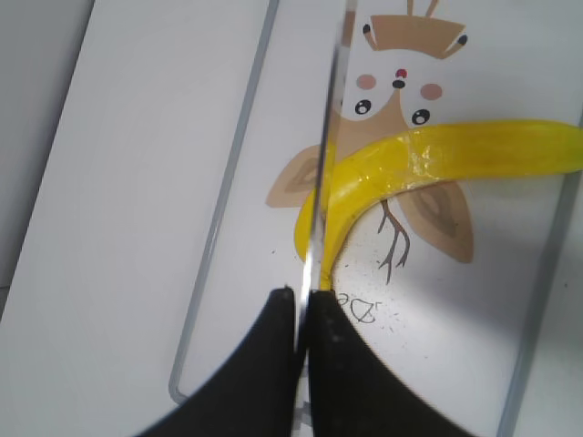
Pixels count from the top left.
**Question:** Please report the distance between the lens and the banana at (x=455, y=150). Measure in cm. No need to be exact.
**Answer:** 25 cm

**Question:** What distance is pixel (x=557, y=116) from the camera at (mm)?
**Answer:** 264 mm

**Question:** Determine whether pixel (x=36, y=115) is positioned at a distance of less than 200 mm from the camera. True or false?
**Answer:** false

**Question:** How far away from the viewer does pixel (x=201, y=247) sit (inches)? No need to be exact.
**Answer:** 13 in

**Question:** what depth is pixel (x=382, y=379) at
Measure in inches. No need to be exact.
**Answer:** 3 in

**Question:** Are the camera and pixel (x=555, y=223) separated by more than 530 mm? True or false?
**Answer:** false

